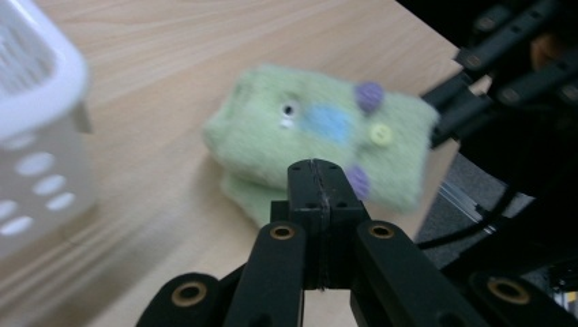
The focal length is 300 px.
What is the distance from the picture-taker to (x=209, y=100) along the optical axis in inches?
7.74

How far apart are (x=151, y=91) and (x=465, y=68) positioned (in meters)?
0.181

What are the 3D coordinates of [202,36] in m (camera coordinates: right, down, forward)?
(-0.067, -0.099, 0.228)

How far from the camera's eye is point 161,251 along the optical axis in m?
0.139

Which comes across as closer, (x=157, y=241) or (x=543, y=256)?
(x=157, y=241)

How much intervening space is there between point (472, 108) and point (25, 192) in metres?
0.188

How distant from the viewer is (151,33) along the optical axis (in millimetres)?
210

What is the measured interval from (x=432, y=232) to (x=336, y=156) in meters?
1.243

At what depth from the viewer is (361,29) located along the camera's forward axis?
1.064 feet

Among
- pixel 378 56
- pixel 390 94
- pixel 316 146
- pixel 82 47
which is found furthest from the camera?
pixel 378 56

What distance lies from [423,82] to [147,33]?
10.29 inches

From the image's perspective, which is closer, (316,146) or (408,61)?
(316,146)

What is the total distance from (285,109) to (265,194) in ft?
0.136

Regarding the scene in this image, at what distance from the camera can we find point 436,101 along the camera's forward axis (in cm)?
15.3

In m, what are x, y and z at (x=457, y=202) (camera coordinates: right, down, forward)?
(0.758, 0.174, 1.327)

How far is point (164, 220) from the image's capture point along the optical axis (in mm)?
146

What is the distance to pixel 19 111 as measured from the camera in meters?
0.067

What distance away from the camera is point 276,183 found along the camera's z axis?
0.130 metres

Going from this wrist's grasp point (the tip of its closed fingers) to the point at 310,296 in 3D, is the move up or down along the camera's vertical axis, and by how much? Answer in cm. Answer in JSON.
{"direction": "down", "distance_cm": 6.0}

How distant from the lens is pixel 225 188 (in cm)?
15.5

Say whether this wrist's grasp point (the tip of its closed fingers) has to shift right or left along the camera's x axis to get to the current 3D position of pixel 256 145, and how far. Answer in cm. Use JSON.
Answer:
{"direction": "left", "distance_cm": 2.4}

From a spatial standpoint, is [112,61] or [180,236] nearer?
[180,236]

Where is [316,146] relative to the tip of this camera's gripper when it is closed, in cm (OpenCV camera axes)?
(0.2, -1.5, 1.2)

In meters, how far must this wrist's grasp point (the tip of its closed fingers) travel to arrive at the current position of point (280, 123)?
0.039

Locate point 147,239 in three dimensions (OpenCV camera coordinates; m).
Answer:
(-0.067, 0.036, 0.139)

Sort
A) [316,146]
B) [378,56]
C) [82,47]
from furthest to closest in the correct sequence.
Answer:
[378,56]
[82,47]
[316,146]

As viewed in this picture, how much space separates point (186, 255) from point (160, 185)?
0.129 feet
